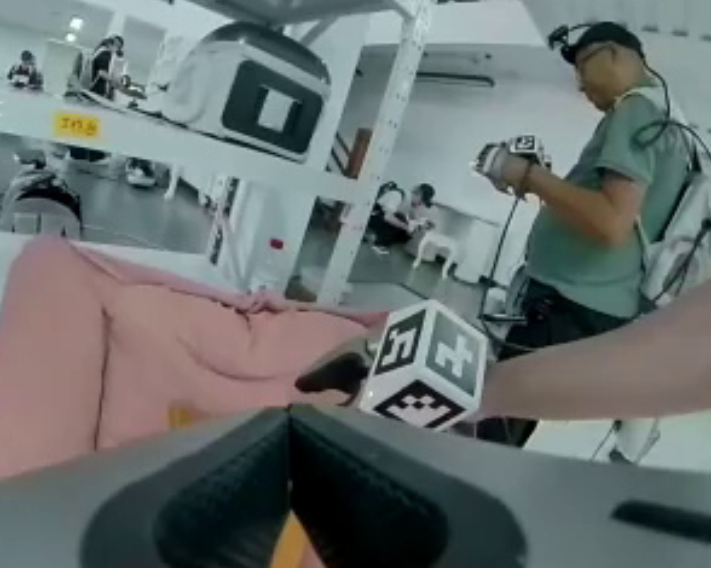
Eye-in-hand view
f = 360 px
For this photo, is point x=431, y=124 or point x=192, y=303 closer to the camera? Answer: point x=192, y=303
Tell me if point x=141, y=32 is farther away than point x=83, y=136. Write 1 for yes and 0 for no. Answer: 1
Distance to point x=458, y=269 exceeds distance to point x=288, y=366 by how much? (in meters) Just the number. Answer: 3.84
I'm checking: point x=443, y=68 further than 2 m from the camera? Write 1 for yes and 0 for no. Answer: 1
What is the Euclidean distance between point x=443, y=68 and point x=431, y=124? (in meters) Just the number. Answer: 0.70
